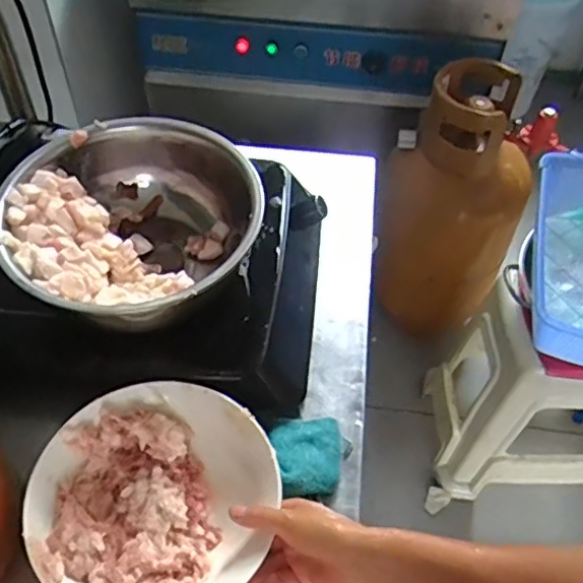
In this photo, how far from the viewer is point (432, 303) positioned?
5.281 feet

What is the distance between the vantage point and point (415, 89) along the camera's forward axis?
4.570ft

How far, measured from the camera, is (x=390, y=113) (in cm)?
144.5

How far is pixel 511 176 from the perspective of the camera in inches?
50.78

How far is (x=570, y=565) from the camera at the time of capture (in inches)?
17.15

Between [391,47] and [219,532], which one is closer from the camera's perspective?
[219,532]

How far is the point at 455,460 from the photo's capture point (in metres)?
1.37

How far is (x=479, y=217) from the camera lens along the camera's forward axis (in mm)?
1391

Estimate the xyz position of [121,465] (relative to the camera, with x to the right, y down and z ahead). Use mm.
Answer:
(-158, 161, 580)

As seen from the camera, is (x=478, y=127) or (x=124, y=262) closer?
(x=124, y=262)

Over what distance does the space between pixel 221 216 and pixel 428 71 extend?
0.86 metres

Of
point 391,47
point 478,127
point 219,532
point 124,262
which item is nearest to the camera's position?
point 219,532

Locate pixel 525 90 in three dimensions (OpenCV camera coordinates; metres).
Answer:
(0.692, -0.593, 1.903)

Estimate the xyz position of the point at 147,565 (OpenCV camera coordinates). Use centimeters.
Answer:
(-12.1, 23.1, 52.7)

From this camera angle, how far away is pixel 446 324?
64.60 inches

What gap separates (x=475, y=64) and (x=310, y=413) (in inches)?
32.53

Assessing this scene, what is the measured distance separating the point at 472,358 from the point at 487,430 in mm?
323

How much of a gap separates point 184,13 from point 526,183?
0.80m

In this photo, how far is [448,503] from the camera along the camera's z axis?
1398 mm

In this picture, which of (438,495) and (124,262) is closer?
(124,262)

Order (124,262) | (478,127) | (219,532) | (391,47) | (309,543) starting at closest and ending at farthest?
1. (309,543)
2. (219,532)
3. (124,262)
4. (478,127)
5. (391,47)

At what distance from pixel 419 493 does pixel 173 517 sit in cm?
96.1

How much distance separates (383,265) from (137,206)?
95.7 centimetres
